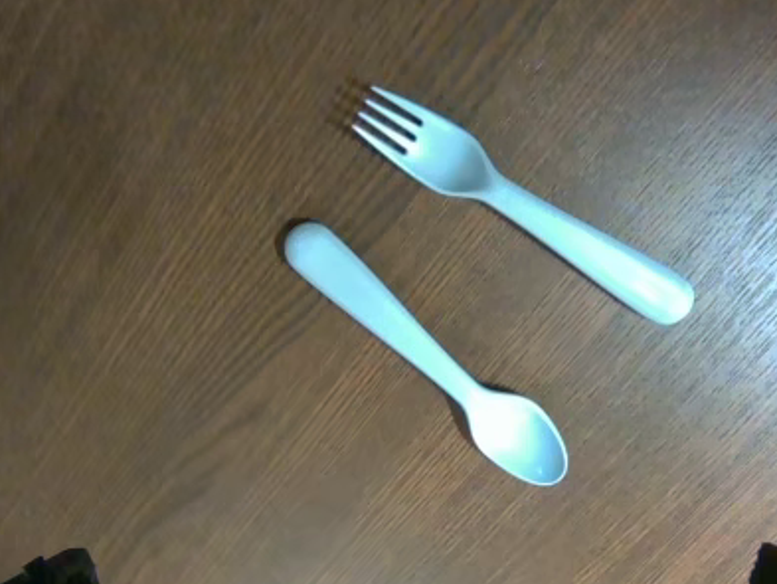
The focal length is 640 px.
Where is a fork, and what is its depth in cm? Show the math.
Location: (426, 143)
Edges: (361, 108), (691, 304)
Apparent span = √((691 − 361)² + (304 − 108)²) = 384 px
Real span ≈ 15.9 cm
Distance from the camera = focal length × real span ÷ apparent span = 640 × 15.9 ÷ 384 = 26.5 cm
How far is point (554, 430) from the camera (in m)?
0.289
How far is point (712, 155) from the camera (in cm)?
25.9
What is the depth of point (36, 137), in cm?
25.3
